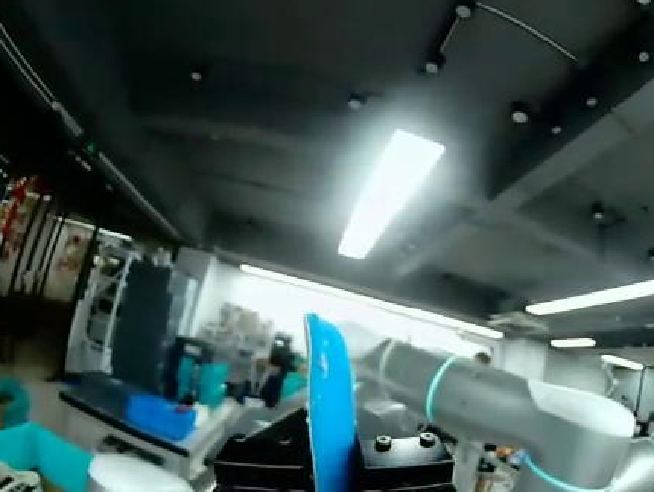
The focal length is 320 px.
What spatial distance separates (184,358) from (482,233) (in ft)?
9.46

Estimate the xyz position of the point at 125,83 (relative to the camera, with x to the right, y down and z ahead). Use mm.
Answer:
(-1930, -1668, 2391)

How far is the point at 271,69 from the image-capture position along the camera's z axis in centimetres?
215.0

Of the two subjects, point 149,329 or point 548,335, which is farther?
point 548,335

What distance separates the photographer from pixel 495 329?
453.4 centimetres

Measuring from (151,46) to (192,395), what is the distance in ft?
8.74

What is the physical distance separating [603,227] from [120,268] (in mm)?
5663

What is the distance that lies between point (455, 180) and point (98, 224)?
4.34m

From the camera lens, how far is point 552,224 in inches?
92.28

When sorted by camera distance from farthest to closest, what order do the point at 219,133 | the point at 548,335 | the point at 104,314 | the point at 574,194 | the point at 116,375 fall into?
the point at 548,335 → the point at 104,314 → the point at 219,133 → the point at 574,194 → the point at 116,375

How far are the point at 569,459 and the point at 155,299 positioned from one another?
74.90 inches

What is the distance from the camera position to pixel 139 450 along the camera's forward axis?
1028 mm

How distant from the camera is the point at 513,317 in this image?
163.34 inches

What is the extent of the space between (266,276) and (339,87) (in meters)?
3.17

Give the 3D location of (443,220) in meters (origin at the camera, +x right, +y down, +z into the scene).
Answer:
(1.141, -0.278, 3.037)

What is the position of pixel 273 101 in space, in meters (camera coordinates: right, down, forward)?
(-0.445, -1.218, 2.477)

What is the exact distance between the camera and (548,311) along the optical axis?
3435mm

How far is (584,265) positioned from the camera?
105.38 inches

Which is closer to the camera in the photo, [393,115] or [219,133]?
[393,115]

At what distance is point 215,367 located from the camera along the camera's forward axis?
1819 millimetres

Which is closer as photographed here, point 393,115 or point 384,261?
point 393,115

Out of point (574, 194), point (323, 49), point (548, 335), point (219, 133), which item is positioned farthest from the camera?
point (548, 335)

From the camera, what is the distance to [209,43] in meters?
1.96
